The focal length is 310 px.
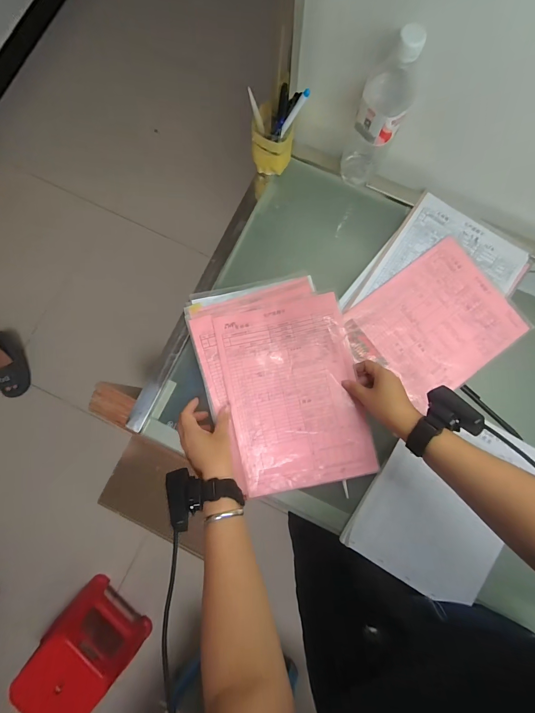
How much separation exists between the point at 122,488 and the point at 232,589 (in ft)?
3.554

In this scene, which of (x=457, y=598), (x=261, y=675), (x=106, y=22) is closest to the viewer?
(x=261, y=675)

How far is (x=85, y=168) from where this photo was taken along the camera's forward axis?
5.485ft

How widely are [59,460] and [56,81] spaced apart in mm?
1776

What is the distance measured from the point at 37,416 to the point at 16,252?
0.870 meters

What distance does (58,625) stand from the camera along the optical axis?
1055mm

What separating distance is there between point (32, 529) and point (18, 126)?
1.814 m

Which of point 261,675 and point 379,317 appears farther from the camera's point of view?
point 379,317

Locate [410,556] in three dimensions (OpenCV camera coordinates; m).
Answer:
(0.228, 0.318, 0.500)

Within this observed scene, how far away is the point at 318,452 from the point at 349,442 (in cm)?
5.3

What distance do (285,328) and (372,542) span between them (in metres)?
0.373

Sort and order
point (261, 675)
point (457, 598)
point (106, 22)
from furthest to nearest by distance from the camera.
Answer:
point (106, 22)
point (457, 598)
point (261, 675)

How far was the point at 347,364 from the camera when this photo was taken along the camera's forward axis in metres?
0.515

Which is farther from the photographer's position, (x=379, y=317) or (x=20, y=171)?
(x=20, y=171)

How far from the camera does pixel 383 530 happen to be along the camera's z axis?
19.94 inches

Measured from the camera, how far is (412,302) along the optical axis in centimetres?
54.6

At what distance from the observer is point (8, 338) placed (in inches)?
49.19

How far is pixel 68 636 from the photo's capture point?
39.40 inches

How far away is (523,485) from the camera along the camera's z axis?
1.051 ft

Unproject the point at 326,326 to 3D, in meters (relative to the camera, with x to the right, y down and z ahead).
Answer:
(0.099, -0.051, 0.525)

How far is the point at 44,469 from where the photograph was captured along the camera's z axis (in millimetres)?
1370

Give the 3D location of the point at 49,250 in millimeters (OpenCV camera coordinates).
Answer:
(-1170, -568, 1683)

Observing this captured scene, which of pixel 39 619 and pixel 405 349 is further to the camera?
pixel 39 619
